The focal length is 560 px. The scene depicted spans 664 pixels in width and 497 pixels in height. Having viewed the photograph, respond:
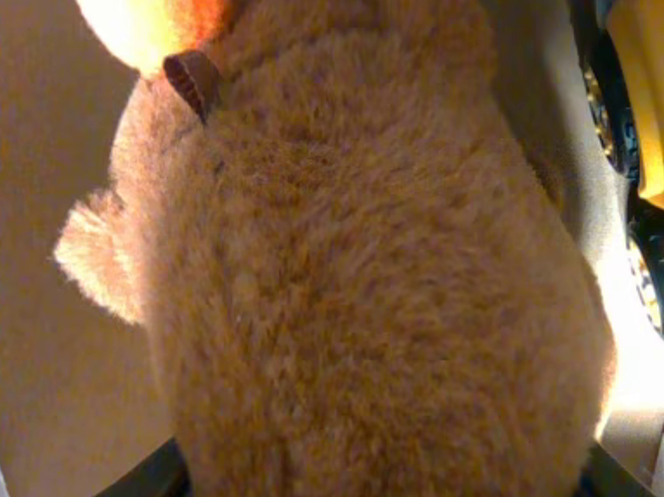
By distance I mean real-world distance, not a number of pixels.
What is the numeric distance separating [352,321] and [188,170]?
0.101 ft

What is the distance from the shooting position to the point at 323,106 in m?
0.076

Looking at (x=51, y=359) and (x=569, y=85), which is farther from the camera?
(x=569, y=85)

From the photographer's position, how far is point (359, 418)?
0.066m

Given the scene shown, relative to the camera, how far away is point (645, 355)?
14.7 cm

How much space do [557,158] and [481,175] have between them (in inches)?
3.02

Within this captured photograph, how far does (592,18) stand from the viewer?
0.125 meters

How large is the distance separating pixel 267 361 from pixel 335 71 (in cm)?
3.9

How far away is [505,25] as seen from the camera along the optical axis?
13.3cm

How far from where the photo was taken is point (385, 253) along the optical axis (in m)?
0.071

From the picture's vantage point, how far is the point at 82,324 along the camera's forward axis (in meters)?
0.111

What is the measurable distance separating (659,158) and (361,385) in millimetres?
73

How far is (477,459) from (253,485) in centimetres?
2.6

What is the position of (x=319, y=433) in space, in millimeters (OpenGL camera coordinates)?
(-1, -21, -67)

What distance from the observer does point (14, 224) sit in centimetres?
9.8

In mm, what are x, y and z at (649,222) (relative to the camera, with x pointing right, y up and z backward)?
(73, 6, -122)

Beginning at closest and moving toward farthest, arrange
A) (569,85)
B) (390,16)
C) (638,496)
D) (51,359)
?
(638,496), (390,16), (51,359), (569,85)

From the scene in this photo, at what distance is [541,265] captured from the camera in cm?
7.2

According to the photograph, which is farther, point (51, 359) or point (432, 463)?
point (51, 359)

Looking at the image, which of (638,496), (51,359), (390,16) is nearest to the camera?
(638,496)

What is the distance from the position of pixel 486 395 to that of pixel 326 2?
0.195 feet

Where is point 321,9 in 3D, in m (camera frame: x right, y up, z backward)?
(-0.001, 0.035, -0.082)

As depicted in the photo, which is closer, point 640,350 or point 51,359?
point 51,359
